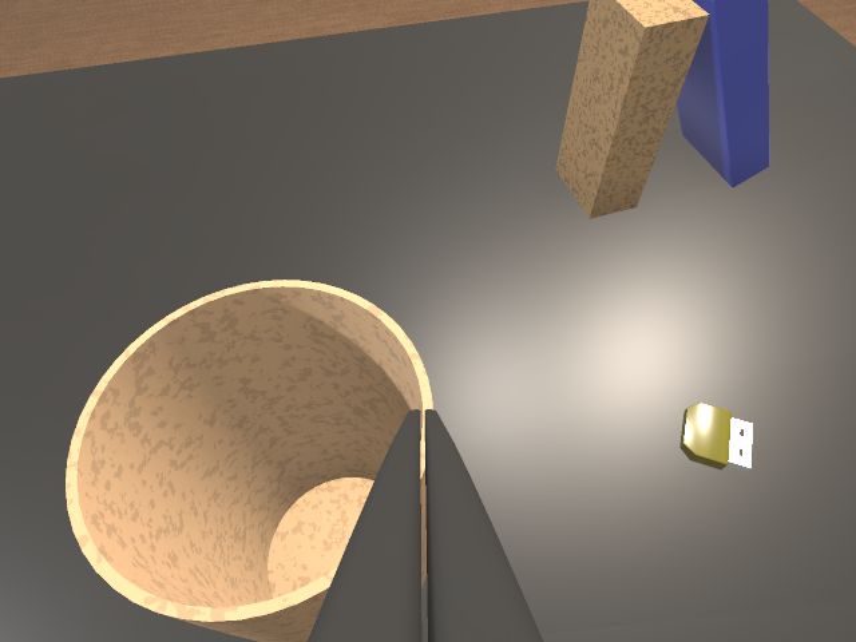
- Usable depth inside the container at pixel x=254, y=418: 14.9 cm
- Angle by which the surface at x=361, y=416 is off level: 88°
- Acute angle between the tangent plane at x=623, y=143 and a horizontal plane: 90°
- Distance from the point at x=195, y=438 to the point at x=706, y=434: 24.7 cm
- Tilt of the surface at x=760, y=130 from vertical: 0°
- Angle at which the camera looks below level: 55°
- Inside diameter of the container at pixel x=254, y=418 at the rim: 8.5 cm
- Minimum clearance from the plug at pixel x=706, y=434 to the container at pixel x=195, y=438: 14.1 cm
